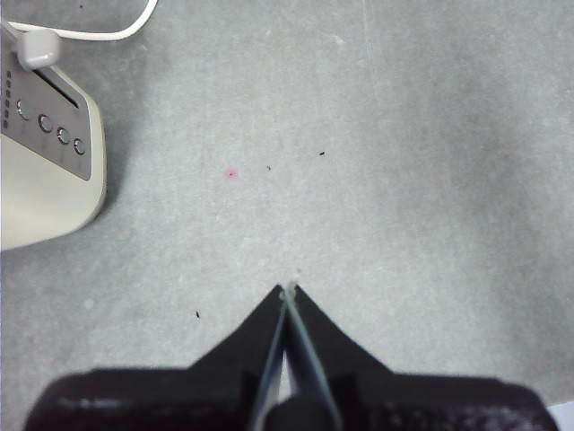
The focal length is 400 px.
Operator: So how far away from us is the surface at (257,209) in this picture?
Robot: 14.7 in
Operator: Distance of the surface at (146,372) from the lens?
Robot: 2.3 in
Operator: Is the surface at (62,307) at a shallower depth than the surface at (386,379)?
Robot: no
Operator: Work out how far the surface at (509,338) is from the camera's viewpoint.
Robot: 12.8 in
